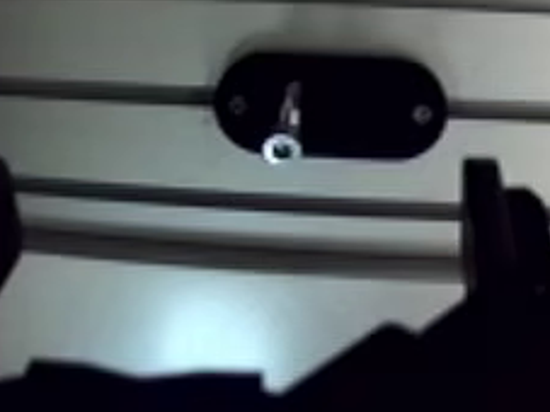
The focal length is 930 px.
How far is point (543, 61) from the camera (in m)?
0.416
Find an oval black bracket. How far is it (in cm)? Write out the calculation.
Position in the image: (304, 105)
Opposite edges: (214, 105), (446, 114)
Apparent size = √((446 − 214)² + (114 − 105)²) = 232 px
True size ≈ 10.4 cm
Depth = focal length × true size ÷ apparent size = 930 × 10.4 ÷ 232 = 41.7 cm
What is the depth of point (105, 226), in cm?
44.0
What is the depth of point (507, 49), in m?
0.415
